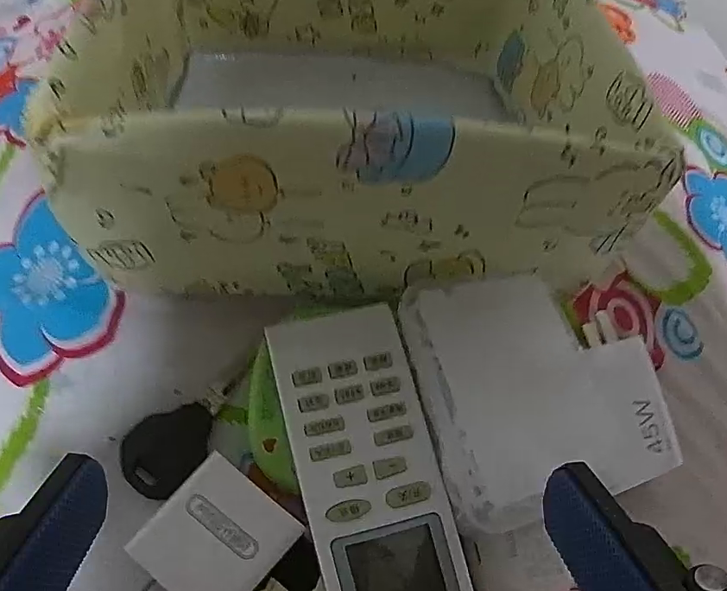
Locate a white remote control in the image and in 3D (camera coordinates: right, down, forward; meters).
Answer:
(371, 490), at (0.003, 0.059, 0.154)

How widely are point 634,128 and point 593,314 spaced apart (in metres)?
0.093

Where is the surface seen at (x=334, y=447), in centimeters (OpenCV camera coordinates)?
(-0.9, 4.6, 15.8)

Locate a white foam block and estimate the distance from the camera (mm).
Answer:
(489, 384), 160 mm

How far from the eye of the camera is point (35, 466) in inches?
6.53

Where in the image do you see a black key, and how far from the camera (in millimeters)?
(166, 450), 175 millimeters

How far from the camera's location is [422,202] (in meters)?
0.147

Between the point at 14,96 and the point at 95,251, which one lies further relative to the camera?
the point at 14,96

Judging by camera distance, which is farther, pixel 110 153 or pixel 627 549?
pixel 110 153

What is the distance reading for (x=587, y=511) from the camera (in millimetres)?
94

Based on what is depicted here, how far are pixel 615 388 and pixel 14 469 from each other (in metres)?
0.232

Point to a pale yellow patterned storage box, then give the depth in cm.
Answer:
(316,213), 14.9 cm

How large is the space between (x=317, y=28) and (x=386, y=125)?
16.7cm

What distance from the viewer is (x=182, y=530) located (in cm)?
14.5

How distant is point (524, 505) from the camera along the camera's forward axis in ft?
0.482

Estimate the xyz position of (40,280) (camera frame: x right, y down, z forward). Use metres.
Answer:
(-0.139, -0.007, 0.199)

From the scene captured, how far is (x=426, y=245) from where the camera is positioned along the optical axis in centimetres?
16.7

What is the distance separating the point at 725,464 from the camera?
201 mm

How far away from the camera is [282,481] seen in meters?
0.172

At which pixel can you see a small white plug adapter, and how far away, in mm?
[212, 536], 145 mm

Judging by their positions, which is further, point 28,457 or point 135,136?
point 28,457
